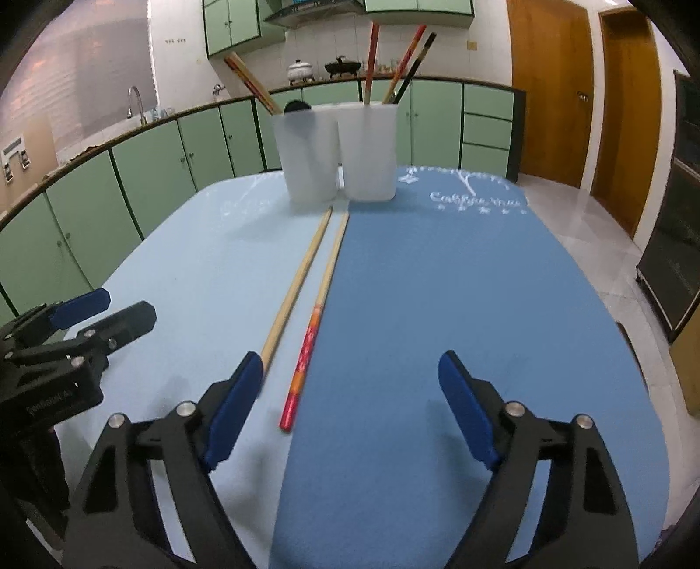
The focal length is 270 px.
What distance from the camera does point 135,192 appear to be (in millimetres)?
1052

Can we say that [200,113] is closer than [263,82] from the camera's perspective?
Yes

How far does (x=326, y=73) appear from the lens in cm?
191.7

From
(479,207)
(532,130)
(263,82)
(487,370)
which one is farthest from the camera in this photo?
(263,82)

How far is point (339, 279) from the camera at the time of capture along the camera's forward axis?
0.214m

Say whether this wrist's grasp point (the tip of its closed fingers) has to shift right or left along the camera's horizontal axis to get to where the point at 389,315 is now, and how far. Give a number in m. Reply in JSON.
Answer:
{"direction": "right", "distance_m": 0.024}

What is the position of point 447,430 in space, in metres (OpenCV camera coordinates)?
(0.049, 0.074, 0.117)

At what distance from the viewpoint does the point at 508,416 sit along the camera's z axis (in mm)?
65

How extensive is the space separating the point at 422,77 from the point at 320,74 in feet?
3.658

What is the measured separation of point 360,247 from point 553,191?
239.1cm

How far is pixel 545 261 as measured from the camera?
0.697ft

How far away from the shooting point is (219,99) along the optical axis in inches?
73.49

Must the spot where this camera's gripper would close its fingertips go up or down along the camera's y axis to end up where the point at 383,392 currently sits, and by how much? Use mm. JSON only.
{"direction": "down", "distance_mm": 21}

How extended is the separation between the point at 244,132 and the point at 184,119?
680mm

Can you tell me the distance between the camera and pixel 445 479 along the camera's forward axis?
9.7cm

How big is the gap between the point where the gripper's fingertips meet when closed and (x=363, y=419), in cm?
3.3

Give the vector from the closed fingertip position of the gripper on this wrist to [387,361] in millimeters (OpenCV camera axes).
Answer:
(20, 8, 24)

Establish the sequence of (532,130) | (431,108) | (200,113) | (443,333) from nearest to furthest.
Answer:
(443,333) → (200,113) → (431,108) → (532,130)

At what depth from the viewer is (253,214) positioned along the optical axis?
0.329 meters

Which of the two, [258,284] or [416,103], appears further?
[416,103]

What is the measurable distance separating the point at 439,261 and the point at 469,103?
73.74 inches

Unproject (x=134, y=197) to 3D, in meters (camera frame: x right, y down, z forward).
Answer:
(-1.197, -0.493, 1.058)

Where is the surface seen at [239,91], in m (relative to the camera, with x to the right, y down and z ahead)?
(-1.225, -2.134, 2.165)

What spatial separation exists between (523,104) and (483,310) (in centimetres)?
200.4

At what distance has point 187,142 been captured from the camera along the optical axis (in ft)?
4.213

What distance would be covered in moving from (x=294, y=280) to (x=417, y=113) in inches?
75.39

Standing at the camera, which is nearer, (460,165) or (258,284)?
(258,284)
